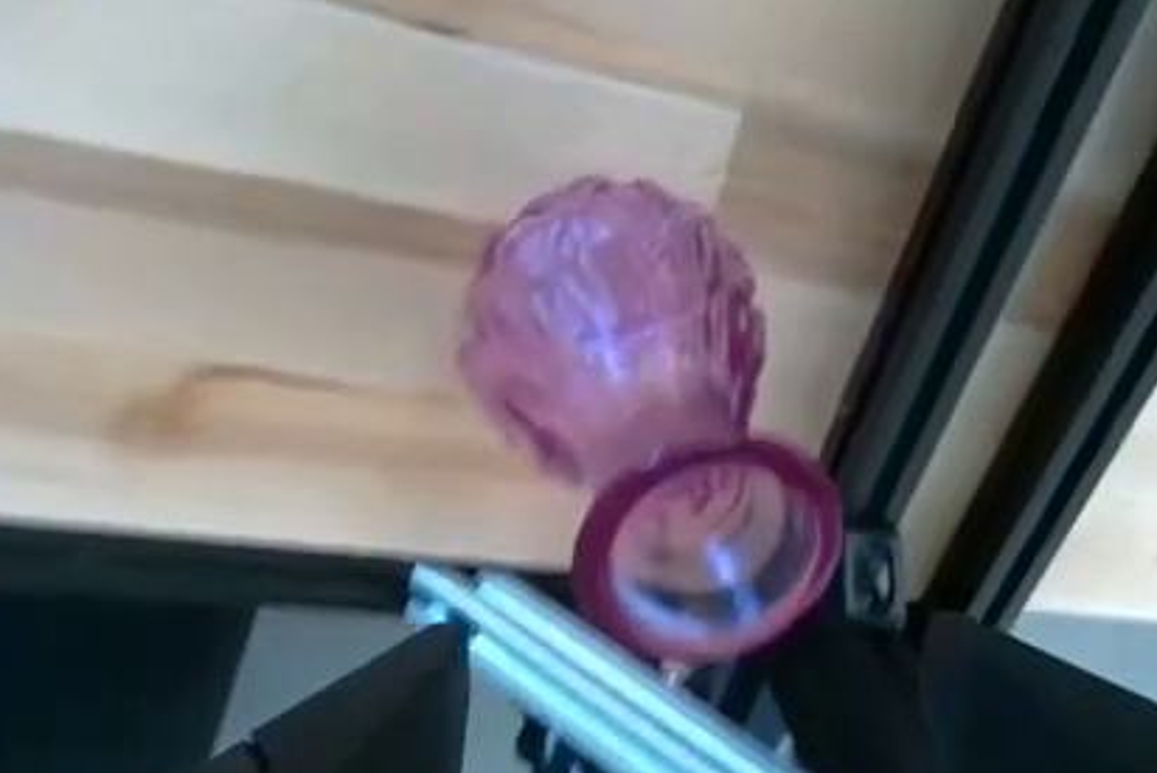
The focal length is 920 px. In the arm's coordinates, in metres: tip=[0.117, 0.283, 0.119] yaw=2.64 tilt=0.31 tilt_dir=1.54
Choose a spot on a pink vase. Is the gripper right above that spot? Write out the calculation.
Pink vase: at (610, 333)
Where the gripper would land: (663, 534)
Error right in the picture ≈ -0.003 m
Error up in the picture ≈ 0.016 m
Picture right, in the arm's axes = (cos(yaw), sin(yaw)) = (cos(2.64), sin(2.64)) = (-0.877, 0.481)
Picture up, in the arm's axes = (-sin(yaw), cos(yaw)) = (-0.481, -0.877)
Move = error right · picture right + error up · picture up = -0.003 · (-0.877, 0.481) + 0.016 · (-0.481, -0.877) = (-0.005, -0.015) m
New position = tip + move = (0.117, 0.283) + (-0.005, -0.015) = (0.112, 0.268) m
Length of the move = √((-0.005)² + (-0.015)²) = 0.016 m
Lined up (within 0.02 m)? 0.016 < 0.02, so yes
